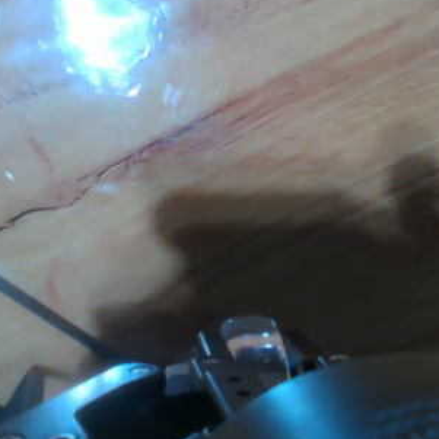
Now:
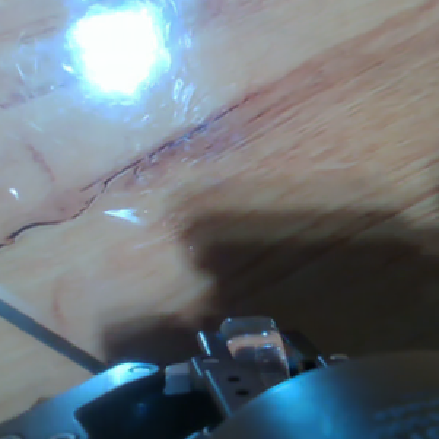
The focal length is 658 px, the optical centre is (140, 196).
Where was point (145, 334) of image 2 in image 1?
[130, 311]
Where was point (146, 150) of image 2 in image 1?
[137, 147]
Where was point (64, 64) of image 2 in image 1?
[66, 66]
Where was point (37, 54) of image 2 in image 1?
[41, 55]
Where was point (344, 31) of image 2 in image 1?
[319, 46]
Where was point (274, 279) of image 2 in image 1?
[247, 265]
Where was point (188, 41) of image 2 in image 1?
[179, 50]
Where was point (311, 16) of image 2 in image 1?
[289, 32]
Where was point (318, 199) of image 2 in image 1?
[289, 195]
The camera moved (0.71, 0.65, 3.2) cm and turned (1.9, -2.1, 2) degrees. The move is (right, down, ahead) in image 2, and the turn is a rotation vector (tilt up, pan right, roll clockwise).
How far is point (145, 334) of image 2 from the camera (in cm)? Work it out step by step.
Match in image 1: (130, 311)
Lens distortion: small
Without the rotation = (130, 311) rotated by (-1.9, 2.1, -2) degrees = (159, 334)
Disparity in x = 159 − 145 = 14 px
Pixels from centre = 159 − 140 = 19 px
Depth = (focal length × move right − pixels from centre × move ahead) ÷ disparity = (658 × 0.71 − 19 × 3.2) ÷ 14 = (467.18 − 60.8) ÷ 14 = 406.38 ÷ 14 = 29.0 cm
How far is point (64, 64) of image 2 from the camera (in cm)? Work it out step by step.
Match in image 1: (66, 66)
Lens distortion: small
Without the rotation = (66, 66) rotated by (-1.9, 2.1, -2) degrees = (87, 91)
Disparity in y = 91 − 64 = 27 px
Pixels from centre = 91 − 196 = -105 px
Depth = (focal length × move down − pixels from centre × move ahead) ÷ disparity = (658 × 0.65 − (-105) × 3.2) ÷ 27 = (427.7 − (-336)) ÷ 27 = 763.7 ÷ 27 = 28.3 cm
